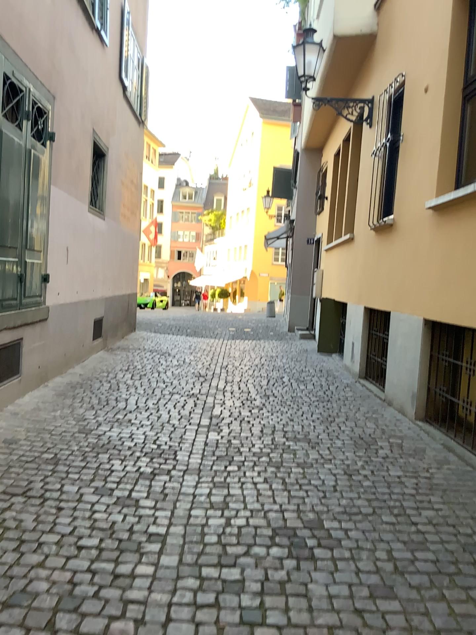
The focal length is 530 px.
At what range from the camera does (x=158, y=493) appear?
3.14 m

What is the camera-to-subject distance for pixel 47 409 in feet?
15.0

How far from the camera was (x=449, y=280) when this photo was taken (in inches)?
181

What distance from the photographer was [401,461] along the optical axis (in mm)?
3809

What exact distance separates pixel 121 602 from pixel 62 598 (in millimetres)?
233

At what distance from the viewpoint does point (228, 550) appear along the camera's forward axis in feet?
8.20

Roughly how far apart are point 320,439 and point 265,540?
1740 millimetres

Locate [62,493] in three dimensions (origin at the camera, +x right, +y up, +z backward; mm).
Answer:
(-1007, -1052, -3021)

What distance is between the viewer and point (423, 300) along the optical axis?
192 inches

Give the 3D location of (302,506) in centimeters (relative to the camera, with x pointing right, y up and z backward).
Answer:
(38, -112, -302)

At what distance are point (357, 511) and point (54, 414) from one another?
2.69 meters

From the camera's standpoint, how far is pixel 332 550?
252cm

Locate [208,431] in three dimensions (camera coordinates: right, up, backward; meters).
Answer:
(-0.24, -1.01, -4.37)

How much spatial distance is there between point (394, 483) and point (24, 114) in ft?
14.2

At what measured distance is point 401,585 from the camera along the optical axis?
2.26 m

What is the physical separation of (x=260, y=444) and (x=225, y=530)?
143 centimetres

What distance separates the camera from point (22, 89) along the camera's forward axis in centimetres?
459
